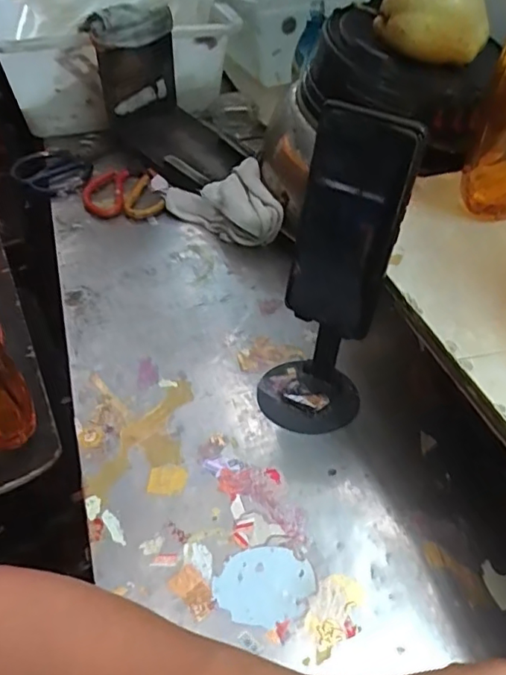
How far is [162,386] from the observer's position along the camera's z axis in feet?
1.69

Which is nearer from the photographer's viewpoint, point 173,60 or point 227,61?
point 173,60

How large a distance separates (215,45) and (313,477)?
2.184 ft

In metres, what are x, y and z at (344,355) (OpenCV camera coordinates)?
(0.097, 0.019, 0.583)

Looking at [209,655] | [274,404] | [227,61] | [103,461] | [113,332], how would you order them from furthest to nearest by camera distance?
[227,61], [113,332], [274,404], [103,461], [209,655]

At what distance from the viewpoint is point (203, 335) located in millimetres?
566

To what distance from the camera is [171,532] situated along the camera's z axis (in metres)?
0.40

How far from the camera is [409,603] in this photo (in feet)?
1.23

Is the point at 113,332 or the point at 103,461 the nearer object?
the point at 103,461

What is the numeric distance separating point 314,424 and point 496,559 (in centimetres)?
17.4

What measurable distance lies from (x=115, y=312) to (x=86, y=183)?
25.2 cm

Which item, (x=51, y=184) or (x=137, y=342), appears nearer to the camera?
(x=137, y=342)

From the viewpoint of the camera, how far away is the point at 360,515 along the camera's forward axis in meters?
0.42

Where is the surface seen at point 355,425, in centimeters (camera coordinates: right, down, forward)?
(9.0, 7.8, 48.3)

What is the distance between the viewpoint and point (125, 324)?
56.3 cm

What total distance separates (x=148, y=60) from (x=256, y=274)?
0.33 metres

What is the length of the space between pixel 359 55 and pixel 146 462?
42.8cm

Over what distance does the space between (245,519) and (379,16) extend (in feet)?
1.60

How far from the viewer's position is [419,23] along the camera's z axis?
0.52 m

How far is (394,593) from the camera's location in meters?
0.38

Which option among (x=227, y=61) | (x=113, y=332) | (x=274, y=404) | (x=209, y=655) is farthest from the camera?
(x=227, y=61)

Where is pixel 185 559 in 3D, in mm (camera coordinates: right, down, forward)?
(-49, 160, 392)

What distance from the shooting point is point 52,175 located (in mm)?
750
